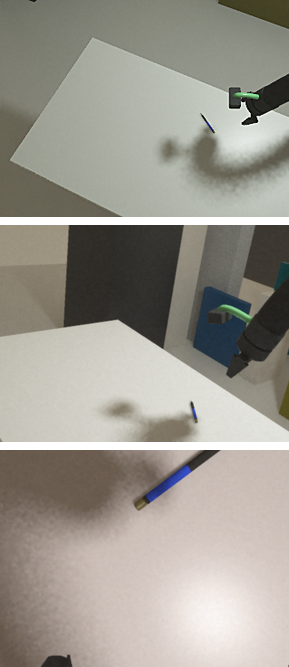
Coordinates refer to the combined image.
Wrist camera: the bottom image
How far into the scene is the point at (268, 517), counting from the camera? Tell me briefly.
The distance from the camera to the point at (268, 517) is 24.4 centimeters.
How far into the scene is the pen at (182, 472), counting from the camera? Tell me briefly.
The distance from the camera to the pen at (182, 472) is 23.2 centimeters.
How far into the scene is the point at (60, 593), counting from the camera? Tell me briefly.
The distance from the camera to the point at (60, 593) is 25.7 centimeters.
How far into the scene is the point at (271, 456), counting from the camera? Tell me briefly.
The distance from the camera to the point at (271, 456) is 23.6 centimeters.
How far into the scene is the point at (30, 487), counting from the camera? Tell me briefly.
The distance from the camera to the point at (30, 487) is 24.3 centimeters.
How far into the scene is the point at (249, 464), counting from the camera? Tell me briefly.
The distance from the camera to the point at (249, 464) is 23.7 centimeters.
